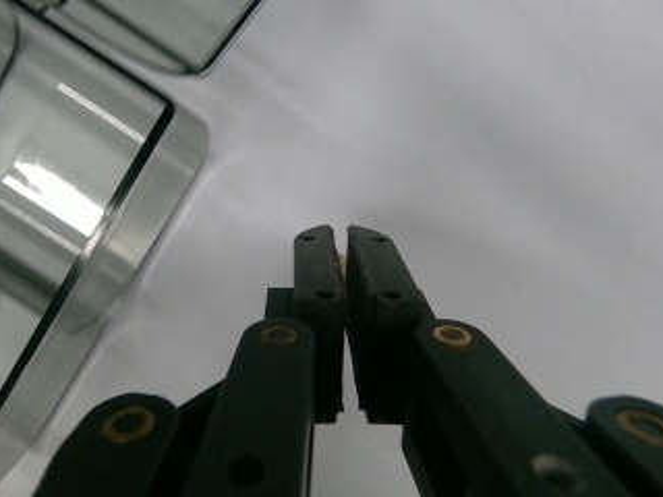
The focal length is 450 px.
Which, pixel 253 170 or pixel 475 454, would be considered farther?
pixel 253 170

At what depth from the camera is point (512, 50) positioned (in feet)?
0.410

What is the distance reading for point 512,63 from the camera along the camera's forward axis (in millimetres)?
126

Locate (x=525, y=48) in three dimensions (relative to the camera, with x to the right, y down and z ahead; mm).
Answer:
(52, -54, 125)

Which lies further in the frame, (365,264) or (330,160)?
(330,160)

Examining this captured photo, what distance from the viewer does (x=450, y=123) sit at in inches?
5.00

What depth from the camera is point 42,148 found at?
12.2 centimetres

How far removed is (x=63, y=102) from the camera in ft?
0.397

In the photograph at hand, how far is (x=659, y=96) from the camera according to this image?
128 mm

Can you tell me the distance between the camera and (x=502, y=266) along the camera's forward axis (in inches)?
5.24

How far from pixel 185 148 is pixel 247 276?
0.133 ft

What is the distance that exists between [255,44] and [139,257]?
0.069m

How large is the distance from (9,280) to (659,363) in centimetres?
19.5

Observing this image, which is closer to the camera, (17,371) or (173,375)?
(17,371)

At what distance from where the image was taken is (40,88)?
120 mm

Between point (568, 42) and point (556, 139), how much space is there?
0.085 feet

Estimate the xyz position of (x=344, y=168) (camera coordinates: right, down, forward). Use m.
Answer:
(0.004, -0.022, 0.128)

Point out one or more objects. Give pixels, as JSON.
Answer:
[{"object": "box wall", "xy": [69, 313]}]
